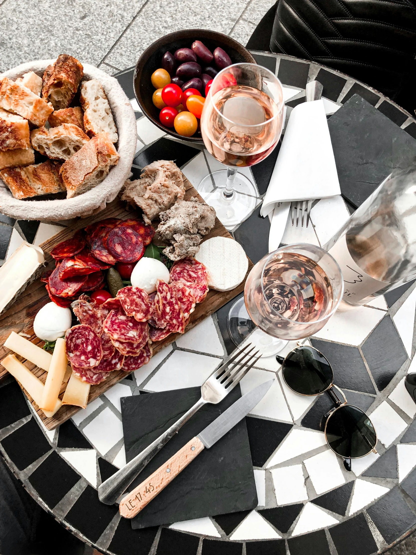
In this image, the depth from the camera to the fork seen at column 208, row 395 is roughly 0.542 m.
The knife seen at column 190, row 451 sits 0.528 m from the camera.
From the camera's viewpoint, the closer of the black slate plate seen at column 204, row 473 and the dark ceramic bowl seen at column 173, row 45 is the black slate plate.
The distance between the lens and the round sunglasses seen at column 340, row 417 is 0.549 m.
